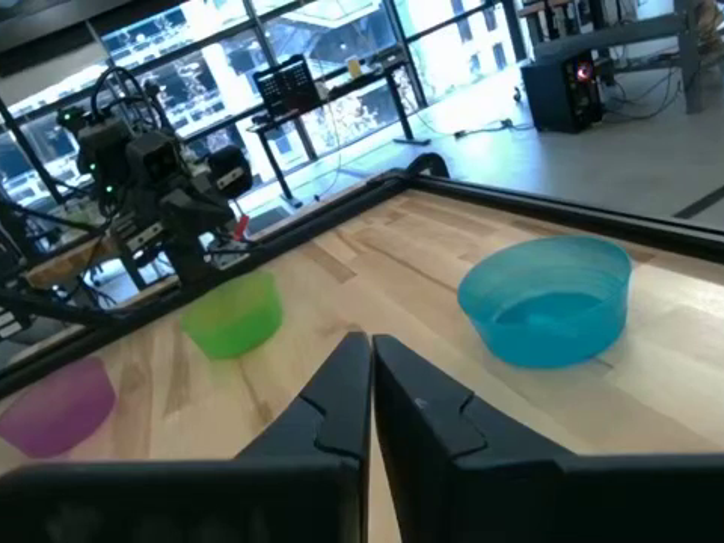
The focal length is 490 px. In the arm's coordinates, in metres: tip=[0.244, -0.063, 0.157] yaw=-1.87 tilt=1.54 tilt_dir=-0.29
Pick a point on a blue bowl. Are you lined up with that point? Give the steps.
Blue bowl: pixel (542, 296)
Going straight down, the gripper lands: below the image
Gap right in the image ≈ 0.105 m
Gap up in the image ≈ 0.272 m
Image right, in the arm's axes = (cos(yaw), sin(yaw)) = (cos(-1.87), sin(-1.87)) = (-0.295, -0.956)
Image up, in the arm's axes = (-sin(yaw), cos(yaw)) = (0.956, -0.295)
Move = gap right × image right + gap up × image up = 0.105 × (-0.295, -0.956) + 0.272 × (0.956, -0.295) = (0.229, -0.181) m
Target = tip + move = (0.244, -0.063) + (0.229, -0.181) = (0.473, -0.244) m
Distance to move = √(0.229² + (-0.181)²) = 0.292 m
Lined up (within 0.02 m)? 0.292 ≥ 0.02, so no
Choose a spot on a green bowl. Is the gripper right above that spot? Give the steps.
Green bowl: pixel (248, 317)
Going straight down, the gripper lands: below the image
Gap right in the image ≈ -0.164 m
Gap up in the image ≈ 0.372 m
Image right, in the arm's axes = (cos(yaw), sin(yaw)) = (cos(-1.87), sin(-1.87)) = (-0.295, -0.956)
Image up, in the arm's axes = (-sin(yaw), cos(yaw)) = (0.956, -0.295)
Move = gap right × image right + gap up × image up = -0.164 × (-0.295, -0.956) + 0.372 × (0.956, -0.295) = (0.404, 0.047) m
Target = tip + move = (0.244, -0.063) + (0.404, 0.047) = (0.648, -0.016) m
Distance to move = √(0.404² + 0.047²) = 0.407 m
Lined up (within 0.02 m)? 0.407 ≥ 0.02, so no
